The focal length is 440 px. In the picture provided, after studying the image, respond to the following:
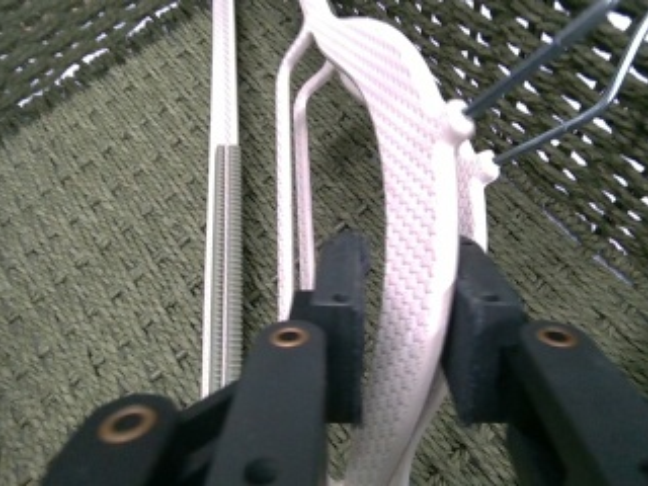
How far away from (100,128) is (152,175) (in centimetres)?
5.0

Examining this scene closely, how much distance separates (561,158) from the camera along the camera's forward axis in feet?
0.515

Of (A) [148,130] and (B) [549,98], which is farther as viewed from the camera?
(A) [148,130]

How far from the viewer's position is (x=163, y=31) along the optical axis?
272 mm

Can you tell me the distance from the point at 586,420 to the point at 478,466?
0.395 ft

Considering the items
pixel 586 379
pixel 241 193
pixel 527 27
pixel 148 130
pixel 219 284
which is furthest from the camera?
pixel 148 130

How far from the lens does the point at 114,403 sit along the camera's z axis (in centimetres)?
6.3

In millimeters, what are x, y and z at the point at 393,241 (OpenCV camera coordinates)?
(14, 0, 85)

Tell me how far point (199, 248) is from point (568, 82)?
16.5cm

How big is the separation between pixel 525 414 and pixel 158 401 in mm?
56

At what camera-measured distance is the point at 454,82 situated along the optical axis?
184 mm

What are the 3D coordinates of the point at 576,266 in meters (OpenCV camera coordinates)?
(0.103, 0.009, 0.172)

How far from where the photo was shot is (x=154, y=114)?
0.249 m

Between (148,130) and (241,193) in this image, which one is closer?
(241,193)

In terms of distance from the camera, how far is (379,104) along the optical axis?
87 millimetres

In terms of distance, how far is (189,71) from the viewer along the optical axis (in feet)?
0.839

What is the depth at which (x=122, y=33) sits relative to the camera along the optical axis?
0.266 metres

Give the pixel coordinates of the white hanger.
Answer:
[412,173]
